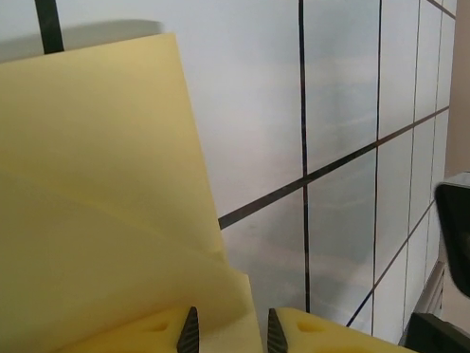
- depth reading for the yellow paper sheet at [72, 227]: 0.072 m
- wrist image vertical delta from the tool axis to the yellow paper sheet at [72, 227]: 0.034 m up
- left/right shift for the yellow paper sheet at [72, 227]: 0.031 m to the left
